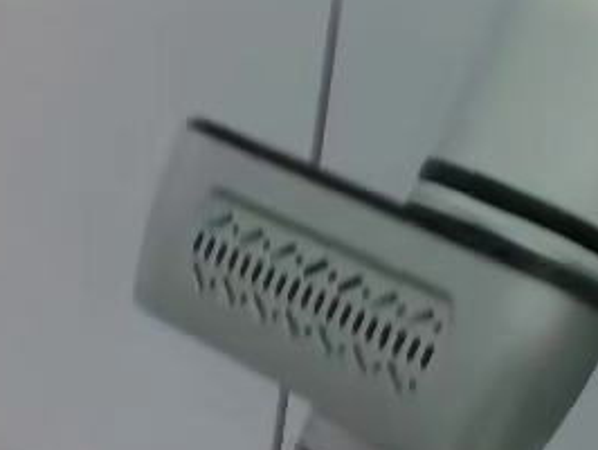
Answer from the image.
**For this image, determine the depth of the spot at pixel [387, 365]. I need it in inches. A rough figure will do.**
13 inches

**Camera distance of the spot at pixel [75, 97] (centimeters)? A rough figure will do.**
84 centimeters

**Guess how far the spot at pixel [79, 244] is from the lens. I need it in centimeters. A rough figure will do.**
85 centimeters

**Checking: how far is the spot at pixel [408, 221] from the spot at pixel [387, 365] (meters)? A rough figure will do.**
0.04 meters

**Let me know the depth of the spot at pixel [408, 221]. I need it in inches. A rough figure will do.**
13 inches

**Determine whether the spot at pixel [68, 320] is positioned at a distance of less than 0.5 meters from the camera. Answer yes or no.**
No

